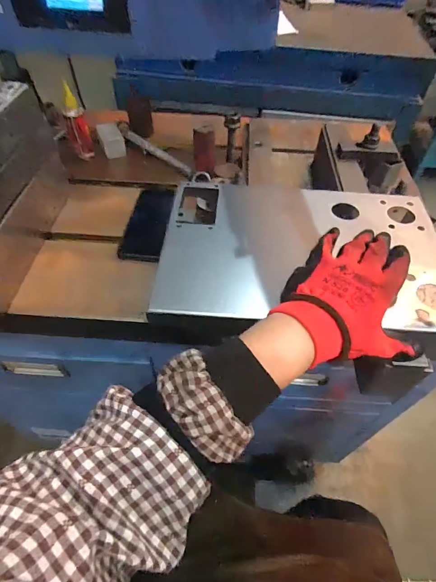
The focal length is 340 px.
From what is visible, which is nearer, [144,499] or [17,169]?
[144,499]

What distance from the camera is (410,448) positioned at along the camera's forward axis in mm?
1055

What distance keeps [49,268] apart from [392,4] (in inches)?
54.83

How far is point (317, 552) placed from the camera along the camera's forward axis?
1.503 ft

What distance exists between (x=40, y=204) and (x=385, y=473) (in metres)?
1.16

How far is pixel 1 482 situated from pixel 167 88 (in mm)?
1219

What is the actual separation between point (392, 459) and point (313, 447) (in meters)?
0.30

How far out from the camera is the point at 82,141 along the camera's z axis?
67.7cm

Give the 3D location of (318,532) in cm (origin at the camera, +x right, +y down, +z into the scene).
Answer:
(14.5, 34.8, 49.0)

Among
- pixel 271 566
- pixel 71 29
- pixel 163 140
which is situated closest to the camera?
pixel 271 566

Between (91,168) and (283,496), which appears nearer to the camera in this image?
(91,168)

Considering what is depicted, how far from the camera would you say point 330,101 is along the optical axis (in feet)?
3.75

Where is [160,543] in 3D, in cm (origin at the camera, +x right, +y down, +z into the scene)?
(-3.6, 15.7, 21.1)

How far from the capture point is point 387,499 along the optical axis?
1.00 m

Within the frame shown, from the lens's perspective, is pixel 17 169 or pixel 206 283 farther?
pixel 17 169

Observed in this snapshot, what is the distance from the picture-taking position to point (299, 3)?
1.27 metres

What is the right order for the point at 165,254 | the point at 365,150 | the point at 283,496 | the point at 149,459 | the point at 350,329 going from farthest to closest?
the point at 283,496
the point at 365,150
the point at 165,254
the point at 350,329
the point at 149,459

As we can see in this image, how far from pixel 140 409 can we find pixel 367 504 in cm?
105.5

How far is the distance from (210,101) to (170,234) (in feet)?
3.31

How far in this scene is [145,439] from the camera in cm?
21.2

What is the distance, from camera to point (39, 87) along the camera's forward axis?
785 millimetres

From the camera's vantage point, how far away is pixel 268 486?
102.8 cm

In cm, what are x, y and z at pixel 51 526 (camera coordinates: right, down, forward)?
(-8.3, 11.7, 16.9)
